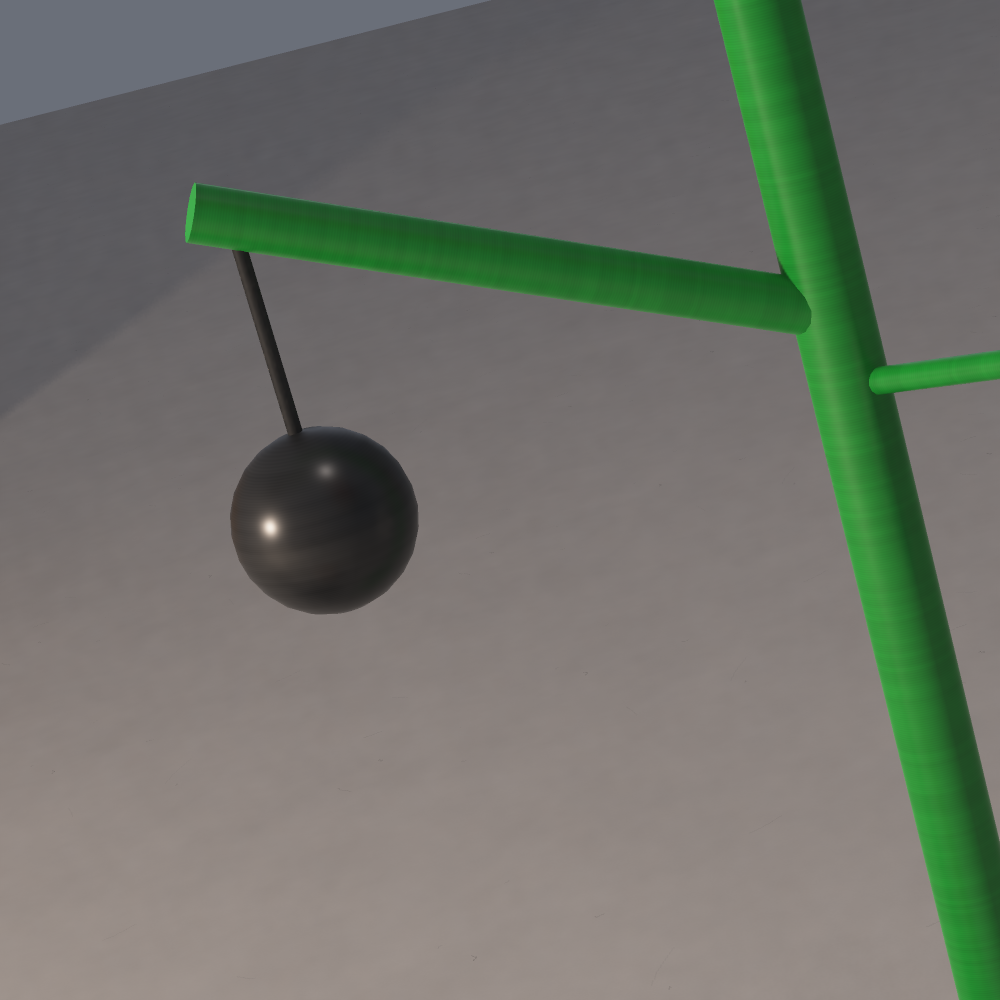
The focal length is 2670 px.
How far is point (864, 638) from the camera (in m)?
1.346
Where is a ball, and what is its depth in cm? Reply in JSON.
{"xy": [324, 520], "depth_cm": 58.7}
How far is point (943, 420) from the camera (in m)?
1.662
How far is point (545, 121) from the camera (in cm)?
327.9
